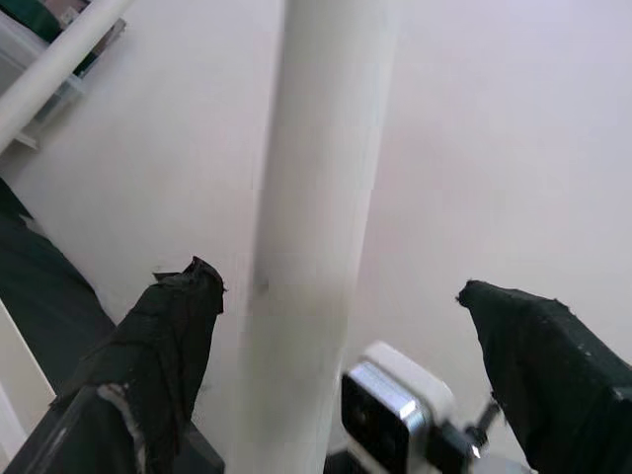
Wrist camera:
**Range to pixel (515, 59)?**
That's 19.3 inches.

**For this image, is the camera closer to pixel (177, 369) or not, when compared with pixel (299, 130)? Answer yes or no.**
yes

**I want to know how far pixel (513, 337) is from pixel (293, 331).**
Roughly 2.1 inches in a straight line.

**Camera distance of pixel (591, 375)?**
The depth is 2.6 inches.

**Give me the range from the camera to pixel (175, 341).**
Estimated at 2.9 inches.

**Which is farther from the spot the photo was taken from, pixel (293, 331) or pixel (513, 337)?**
Pixel (293, 331), I'd say.

